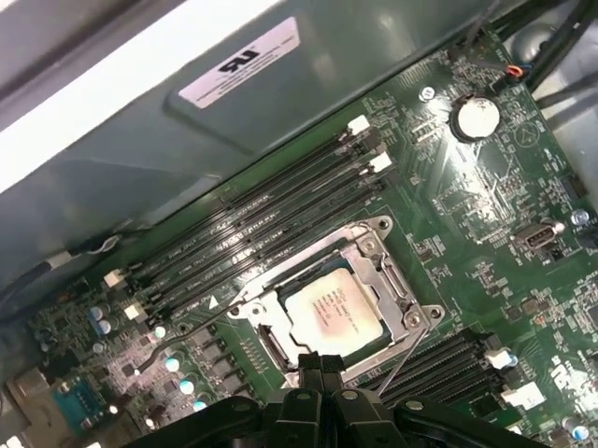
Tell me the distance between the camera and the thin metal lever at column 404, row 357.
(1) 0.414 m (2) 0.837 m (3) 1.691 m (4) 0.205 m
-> (4)
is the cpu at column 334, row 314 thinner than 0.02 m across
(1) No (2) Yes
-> (1)
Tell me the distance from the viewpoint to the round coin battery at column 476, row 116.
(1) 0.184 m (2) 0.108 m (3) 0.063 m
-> (1)
